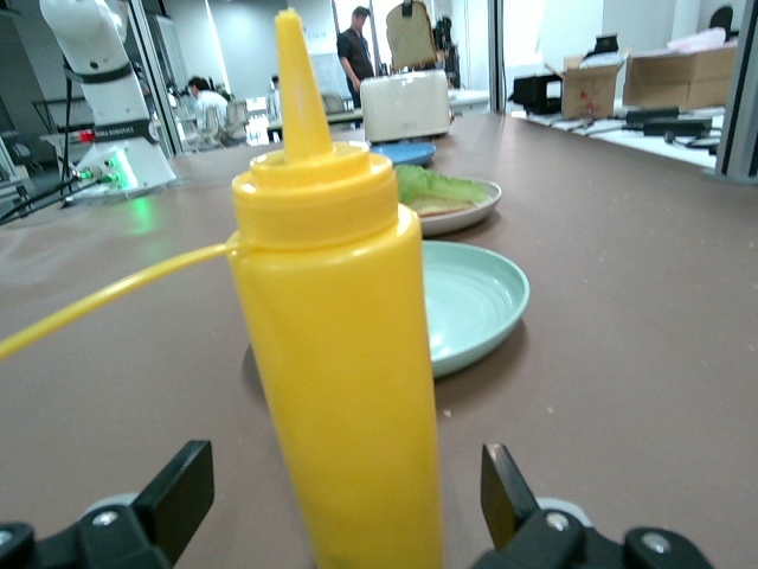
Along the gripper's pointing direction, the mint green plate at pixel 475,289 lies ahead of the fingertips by 19.4 centimetres.
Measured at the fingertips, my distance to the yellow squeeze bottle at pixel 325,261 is 9.6 centimetres.
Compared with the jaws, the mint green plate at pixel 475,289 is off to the right.
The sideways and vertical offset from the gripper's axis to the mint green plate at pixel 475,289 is 8.5 centimetres to the right and 3.5 centimetres up.
